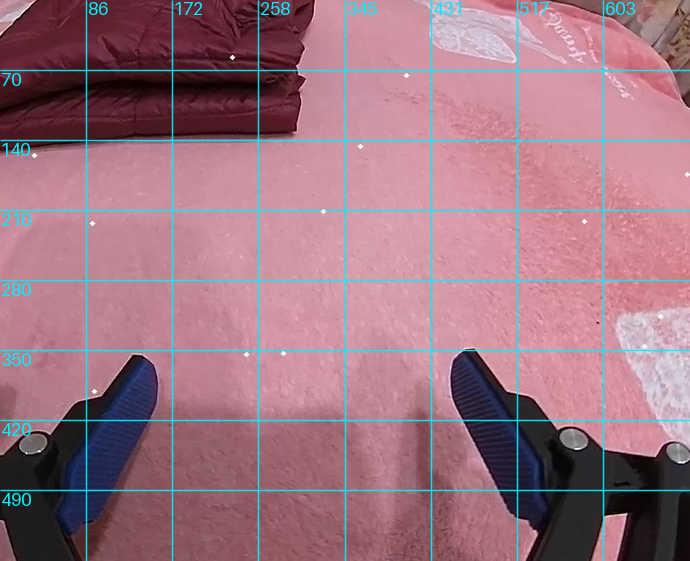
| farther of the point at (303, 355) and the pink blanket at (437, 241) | pink blanket at (437, 241) |
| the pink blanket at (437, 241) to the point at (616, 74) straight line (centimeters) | 55.9 |
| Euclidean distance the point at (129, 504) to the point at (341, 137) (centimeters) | 21.6 |
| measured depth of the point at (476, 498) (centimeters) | 11.9 |
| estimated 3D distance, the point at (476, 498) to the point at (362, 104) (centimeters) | 24.8 |
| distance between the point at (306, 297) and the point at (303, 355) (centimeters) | 2.6 |
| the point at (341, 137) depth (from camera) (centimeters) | 23.8 |
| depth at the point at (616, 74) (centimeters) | 47.9 |
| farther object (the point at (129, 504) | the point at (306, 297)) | point at (306, 297) |
